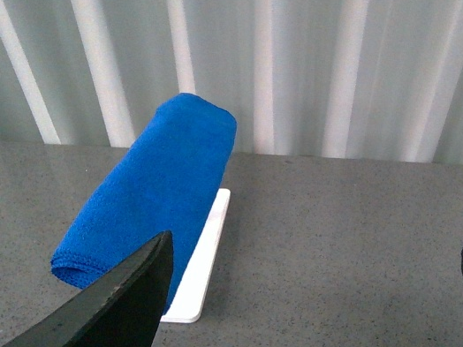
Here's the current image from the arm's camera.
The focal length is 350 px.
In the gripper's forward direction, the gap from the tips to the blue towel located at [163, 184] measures 22.4 centimeters.
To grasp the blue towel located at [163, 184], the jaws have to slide left.
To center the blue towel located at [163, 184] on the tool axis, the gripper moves 12.8 centimeters left and 11.9 centimeters down.
